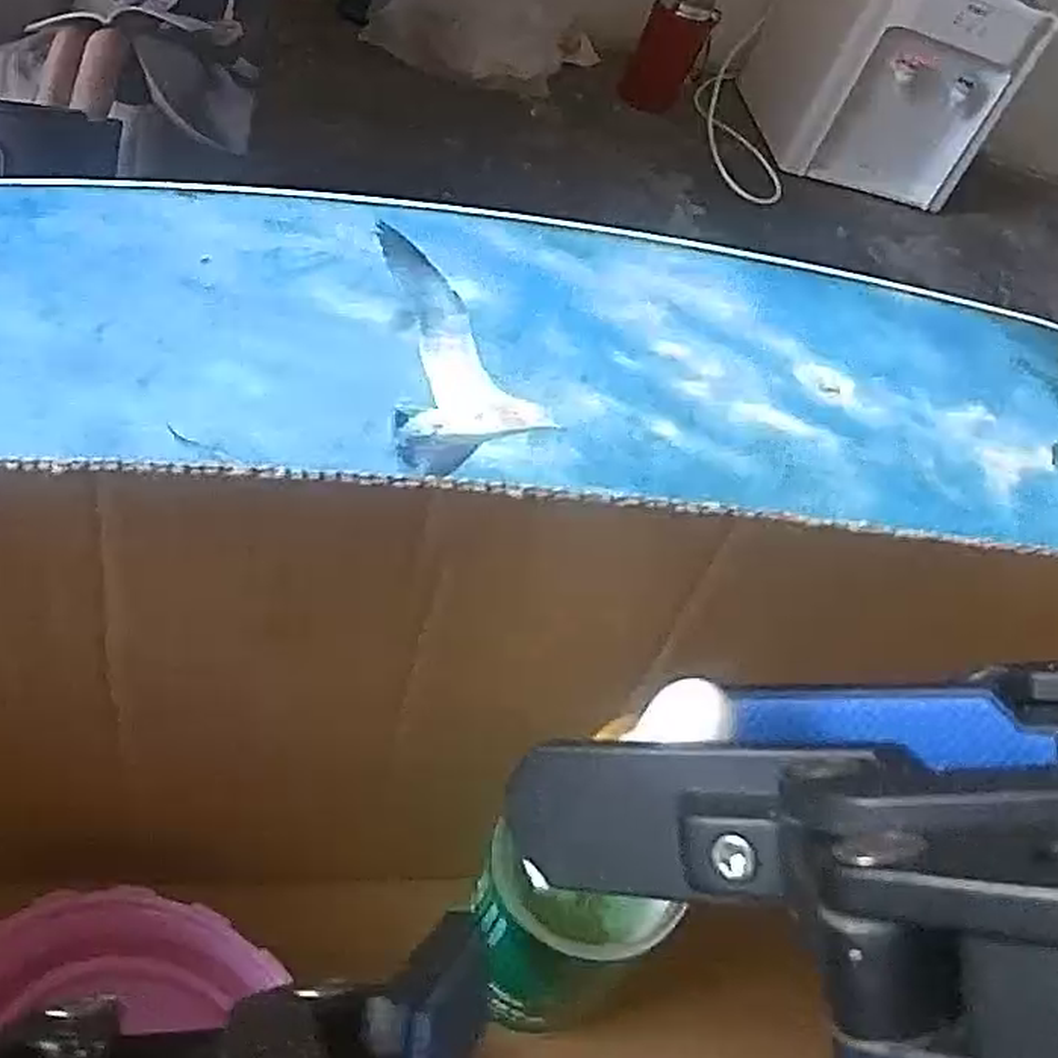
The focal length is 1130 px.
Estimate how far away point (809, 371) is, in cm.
37.1
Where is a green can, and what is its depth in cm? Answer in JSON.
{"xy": [554, 949], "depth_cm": 18.0}
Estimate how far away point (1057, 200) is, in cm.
172.0
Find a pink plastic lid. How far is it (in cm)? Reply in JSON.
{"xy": [176, 963], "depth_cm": 18.1}
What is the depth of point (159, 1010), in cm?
18.0
